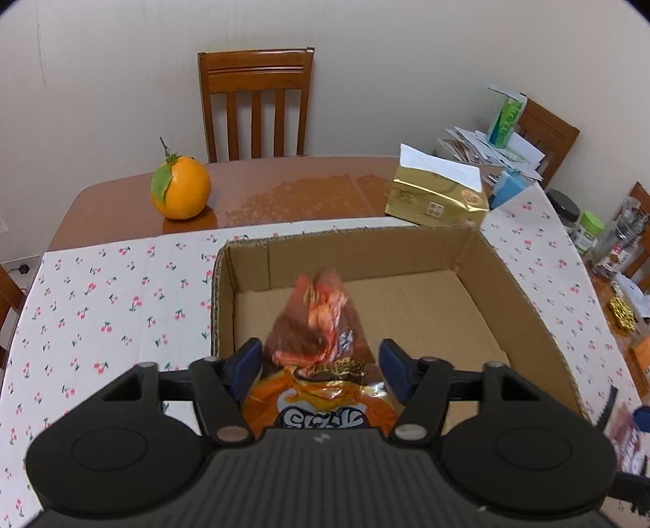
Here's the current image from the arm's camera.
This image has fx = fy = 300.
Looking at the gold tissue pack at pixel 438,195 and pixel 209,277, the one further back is the gold tissue pack at pixel 438,195.
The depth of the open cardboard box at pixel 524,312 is 21.7 centimeters.
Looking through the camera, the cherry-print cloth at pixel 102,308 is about 24.9 centimeters away.
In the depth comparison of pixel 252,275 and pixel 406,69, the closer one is pixel 252,275.
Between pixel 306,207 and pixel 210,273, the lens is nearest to pixel 210,273.
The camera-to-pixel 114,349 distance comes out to 22.5 centimeters.
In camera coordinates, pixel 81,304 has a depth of 24.8 centimeters.
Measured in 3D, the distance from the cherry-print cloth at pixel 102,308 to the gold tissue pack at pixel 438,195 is 40.2 centimeters.
